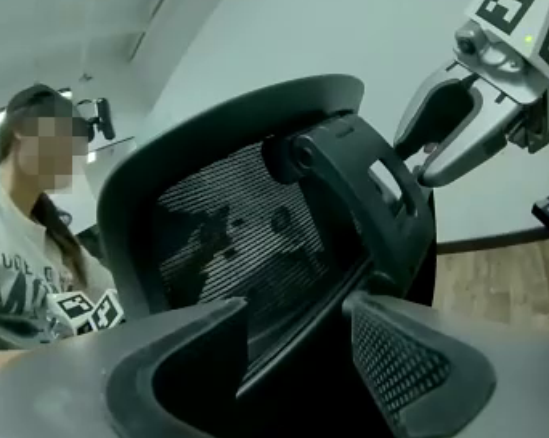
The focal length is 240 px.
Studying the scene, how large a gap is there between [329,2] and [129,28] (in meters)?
2.708

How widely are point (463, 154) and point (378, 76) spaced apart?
4.695ft

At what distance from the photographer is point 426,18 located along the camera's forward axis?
89.7 cm

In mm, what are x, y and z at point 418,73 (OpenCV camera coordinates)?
(822, -820, 1086)

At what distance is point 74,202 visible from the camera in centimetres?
269.9

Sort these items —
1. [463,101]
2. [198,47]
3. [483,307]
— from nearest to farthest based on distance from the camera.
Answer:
[463,101], [483,307], [198,47]

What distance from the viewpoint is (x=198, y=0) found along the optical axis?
1.884m

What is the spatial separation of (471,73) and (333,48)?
1.494 metres

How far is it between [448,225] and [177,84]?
9.778 feet

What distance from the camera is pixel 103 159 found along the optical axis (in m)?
3.088

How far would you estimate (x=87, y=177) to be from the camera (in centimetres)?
290.1

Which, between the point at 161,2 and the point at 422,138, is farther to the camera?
the point at 161,2

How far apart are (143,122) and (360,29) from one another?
10.298 feet

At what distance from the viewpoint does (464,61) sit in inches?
6.94

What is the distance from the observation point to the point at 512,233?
1.106 meters

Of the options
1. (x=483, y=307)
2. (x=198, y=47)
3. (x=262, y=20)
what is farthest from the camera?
(x=198, y=47)

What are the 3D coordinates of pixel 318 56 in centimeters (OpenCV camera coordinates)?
(28.9, -109.0, 138.8)

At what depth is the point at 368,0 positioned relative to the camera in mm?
1014

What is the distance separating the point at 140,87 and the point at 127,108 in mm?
474

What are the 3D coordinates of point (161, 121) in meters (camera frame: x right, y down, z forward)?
(-1.532, -1.264, 2.918)

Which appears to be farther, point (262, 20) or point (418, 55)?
point (262, 20)

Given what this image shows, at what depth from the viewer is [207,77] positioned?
2.101 meters
